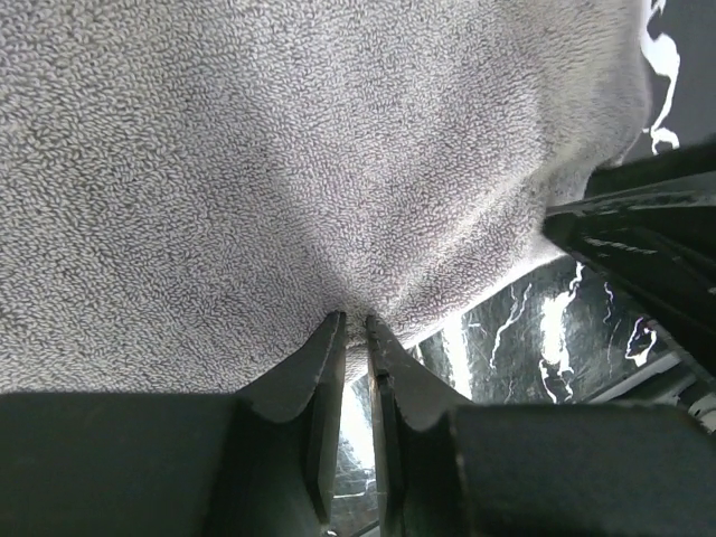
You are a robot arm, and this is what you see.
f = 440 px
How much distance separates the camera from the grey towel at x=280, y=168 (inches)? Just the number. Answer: 4.6
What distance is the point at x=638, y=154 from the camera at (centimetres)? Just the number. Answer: 18.1
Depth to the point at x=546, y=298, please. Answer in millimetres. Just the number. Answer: 196
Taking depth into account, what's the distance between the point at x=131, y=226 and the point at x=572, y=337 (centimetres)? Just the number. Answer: 20.1
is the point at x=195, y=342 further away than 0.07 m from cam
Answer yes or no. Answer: yes
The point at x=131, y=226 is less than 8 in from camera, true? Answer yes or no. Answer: yes
